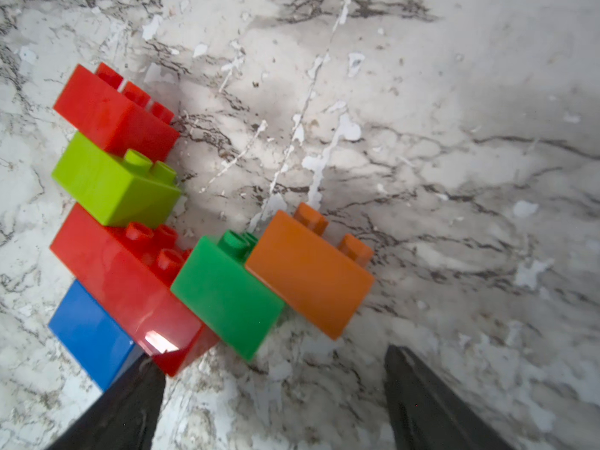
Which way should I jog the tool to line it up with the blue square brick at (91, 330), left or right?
Left.
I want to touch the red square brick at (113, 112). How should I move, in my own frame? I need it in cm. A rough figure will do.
6 cm left; 7 cm up; 4 cm forward.
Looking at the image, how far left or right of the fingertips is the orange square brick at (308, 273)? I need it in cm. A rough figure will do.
1 cm right.
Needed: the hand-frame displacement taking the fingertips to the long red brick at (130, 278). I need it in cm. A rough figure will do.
4 cm left; 3 cm up; 1 cm forward.
